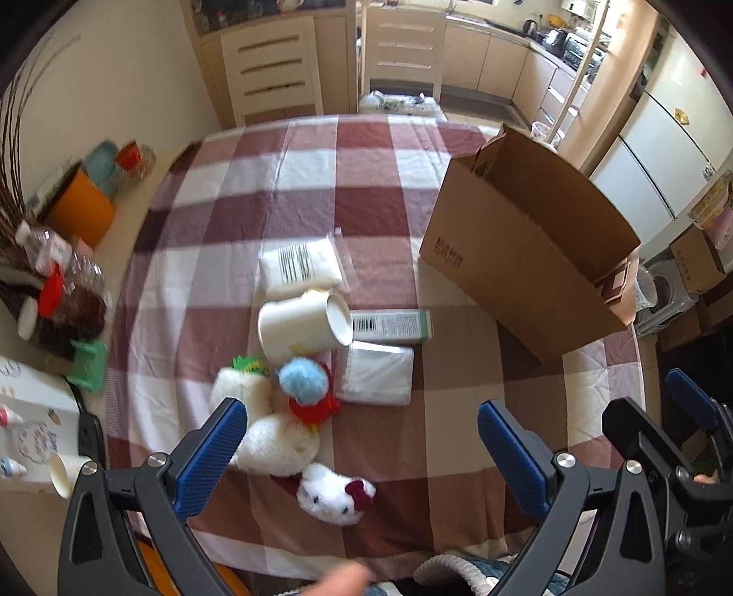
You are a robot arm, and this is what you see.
Let me know the depth of the spot at pixel x=275, y=449. In cm, please. Just the number. 23.9
Of the two, the counter at x=375, y=193 and the spot at pixel x=455, y=440, which is closest to the camera? spot at pixel x=455, y=440
Work out how far the green carton at x=391, y=326 is from the camera's viewpoint. In cm, please. Just the number. 30.0
